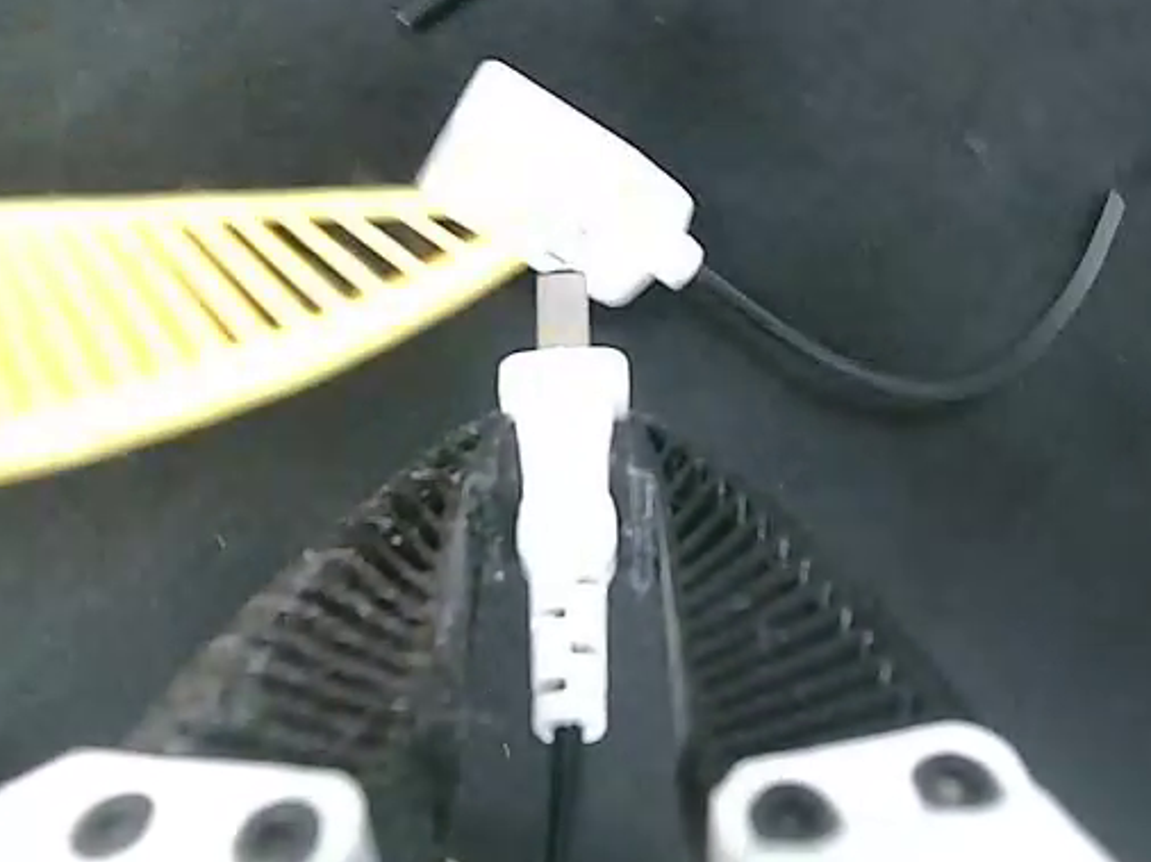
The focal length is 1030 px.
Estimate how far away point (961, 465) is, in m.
0.25
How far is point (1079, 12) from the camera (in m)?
0.23
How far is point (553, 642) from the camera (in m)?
0.11
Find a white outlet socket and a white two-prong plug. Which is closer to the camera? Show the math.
White outlet socket: pixel (569, 201), depth ≈ 20.6 cm
White two-prong plug: pixel (562, 551), depth ≈ 10.8 cm
Compare the depths: 10.8 < 20.6
Closer: white two-prong plug
